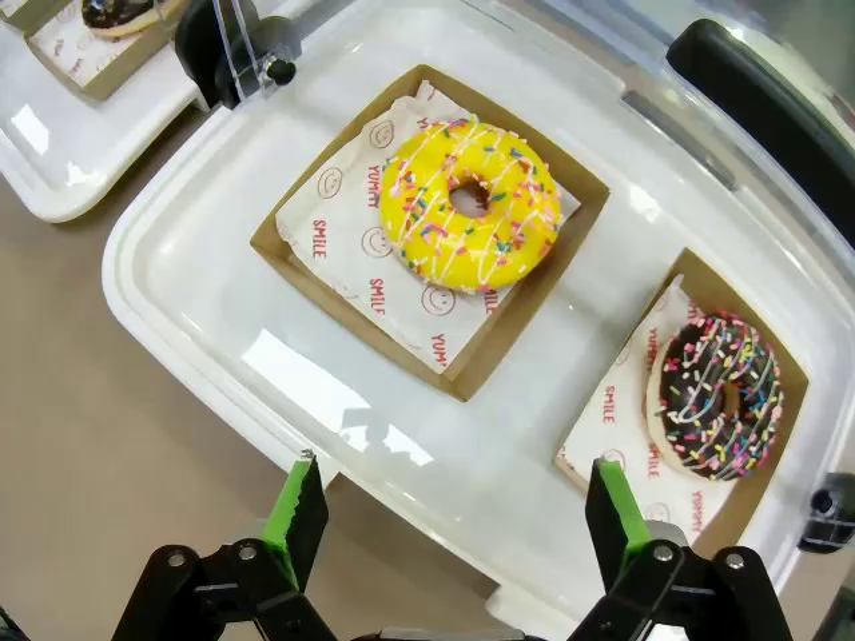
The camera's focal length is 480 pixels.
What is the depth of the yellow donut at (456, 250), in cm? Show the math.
Physical span: about 9.1 cm
Edge pixels: (410, 139), (527, 273)
Apparent span = sqrt((527 - 410)^2 + (273 - 139)^2) = 178 px
Distance = focal length * physical span / apparent span = 480 * 9.1 / 178 = 24.5 cm
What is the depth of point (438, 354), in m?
0.251
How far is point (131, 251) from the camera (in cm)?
22.5
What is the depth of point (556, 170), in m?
0.252
